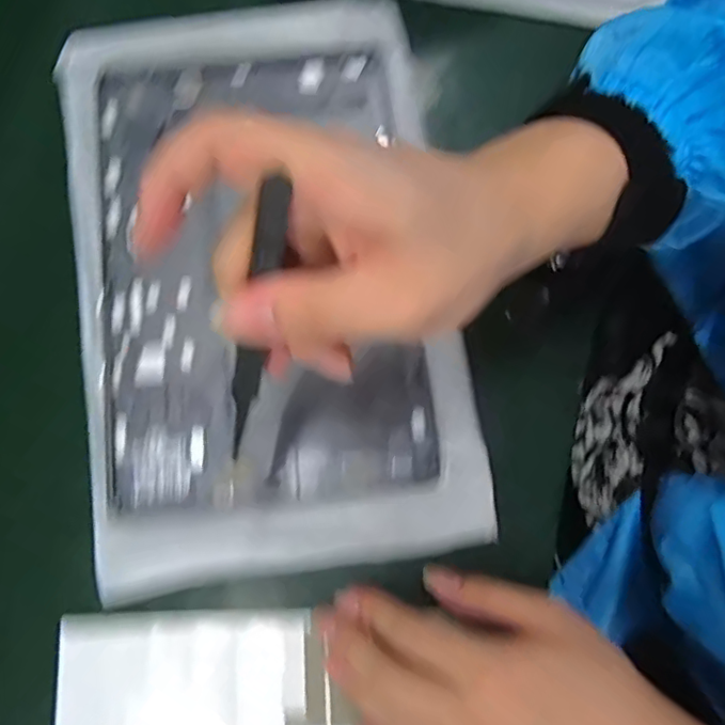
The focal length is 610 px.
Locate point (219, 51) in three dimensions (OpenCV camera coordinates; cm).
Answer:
(-8.4, -18.1, 36.1)

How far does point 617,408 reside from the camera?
425 mm

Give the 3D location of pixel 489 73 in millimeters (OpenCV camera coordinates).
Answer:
(76, -173, 374)

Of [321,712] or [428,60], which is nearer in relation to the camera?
[321,712]

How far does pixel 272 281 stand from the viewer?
7.50 inches

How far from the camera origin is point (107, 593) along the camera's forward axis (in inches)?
11.55

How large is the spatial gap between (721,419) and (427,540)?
0.162 m

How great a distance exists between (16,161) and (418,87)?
1.519 ft

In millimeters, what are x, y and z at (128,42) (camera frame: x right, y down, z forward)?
(-133, -182, 350)

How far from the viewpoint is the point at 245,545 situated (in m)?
0.301

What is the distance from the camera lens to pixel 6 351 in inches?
23.11

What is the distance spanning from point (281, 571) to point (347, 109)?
260 millimetres

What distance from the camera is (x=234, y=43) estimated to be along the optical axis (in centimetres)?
36.0

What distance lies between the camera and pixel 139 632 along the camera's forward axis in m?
0.300

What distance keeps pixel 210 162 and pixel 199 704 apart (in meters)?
0.256

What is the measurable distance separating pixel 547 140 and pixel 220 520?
0.226 m

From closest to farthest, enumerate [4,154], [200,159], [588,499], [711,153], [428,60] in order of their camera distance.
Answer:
[200,159] → [711,153] → [428,60] → [588,499] → [4,154]

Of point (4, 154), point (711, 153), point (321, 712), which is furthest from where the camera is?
point (4, 154)

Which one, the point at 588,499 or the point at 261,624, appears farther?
the point at 588,499

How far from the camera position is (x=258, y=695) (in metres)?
0.298

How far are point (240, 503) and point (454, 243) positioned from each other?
0.596ft

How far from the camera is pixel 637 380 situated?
0.415 m

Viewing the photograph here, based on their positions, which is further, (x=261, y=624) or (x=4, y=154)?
(x=4, y=154)
